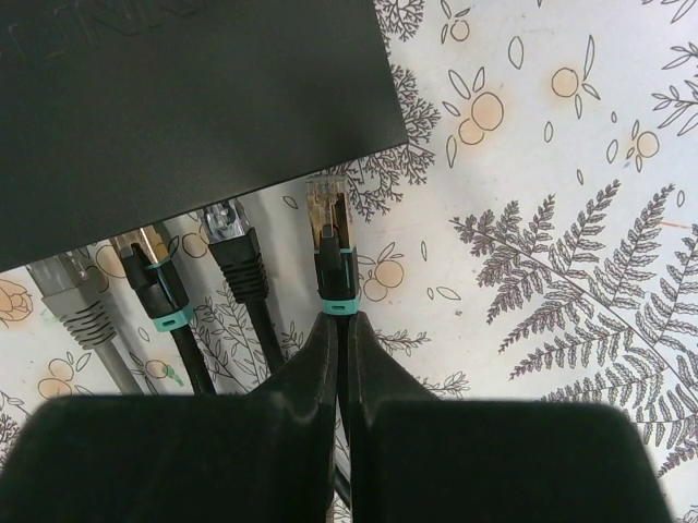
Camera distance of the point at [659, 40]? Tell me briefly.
It's 124 mm away.
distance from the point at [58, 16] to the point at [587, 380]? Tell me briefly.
198 mm
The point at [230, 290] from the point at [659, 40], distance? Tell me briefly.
About 154 mm, straight-line.
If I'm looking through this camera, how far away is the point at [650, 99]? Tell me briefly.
It's 129 mm away.
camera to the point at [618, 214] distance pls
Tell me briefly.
The depth is 140 mm.
